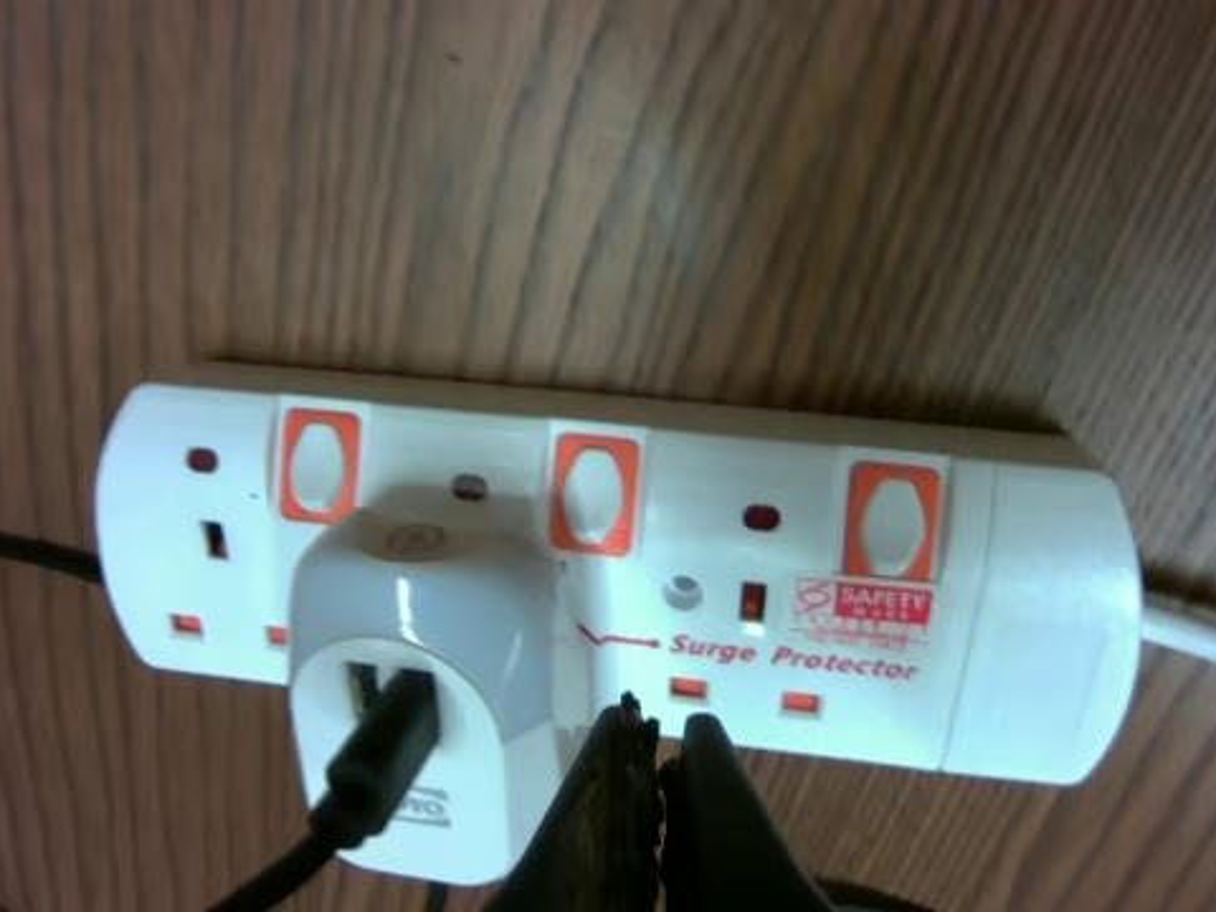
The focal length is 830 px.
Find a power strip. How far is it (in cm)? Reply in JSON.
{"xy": [847, 581], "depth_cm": 14.9}
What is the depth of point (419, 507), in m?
0.15
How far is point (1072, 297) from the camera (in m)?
0.15
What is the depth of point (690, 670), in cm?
16.1
